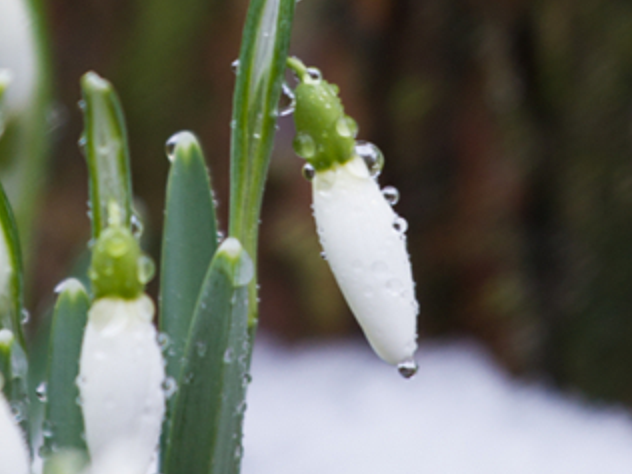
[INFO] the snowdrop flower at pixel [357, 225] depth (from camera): 8 inches
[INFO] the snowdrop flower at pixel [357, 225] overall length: 1 inch
